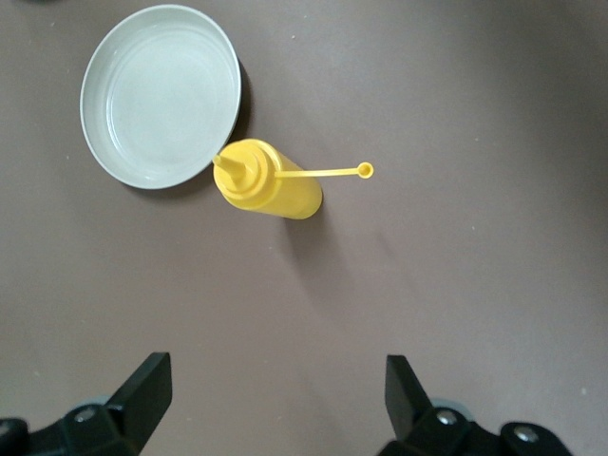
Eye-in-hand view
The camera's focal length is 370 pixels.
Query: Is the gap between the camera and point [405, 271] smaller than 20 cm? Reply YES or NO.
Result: NO.
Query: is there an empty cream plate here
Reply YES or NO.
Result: YES.
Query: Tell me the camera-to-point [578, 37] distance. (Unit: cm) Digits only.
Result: 32.2
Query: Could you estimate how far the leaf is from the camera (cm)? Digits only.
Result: Not in view.
